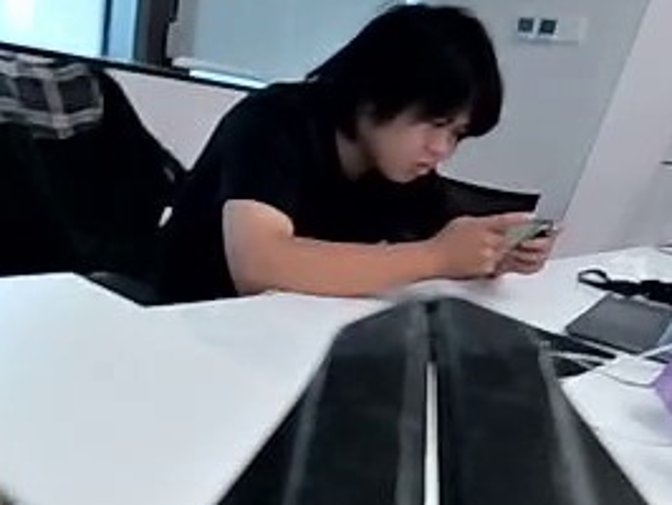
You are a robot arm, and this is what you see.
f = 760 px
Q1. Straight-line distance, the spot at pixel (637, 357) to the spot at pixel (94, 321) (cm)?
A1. Close to 56.4 cm.

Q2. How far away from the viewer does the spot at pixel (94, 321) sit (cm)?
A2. Maybe 69.0 cm.

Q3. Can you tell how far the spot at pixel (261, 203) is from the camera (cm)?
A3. 94.3 cm from the camera.

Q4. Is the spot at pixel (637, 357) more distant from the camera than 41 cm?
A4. Yep.

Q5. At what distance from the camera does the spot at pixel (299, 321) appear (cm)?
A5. 79.4 cm or so.

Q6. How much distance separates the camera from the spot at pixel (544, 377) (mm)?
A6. Close to 76 mm.

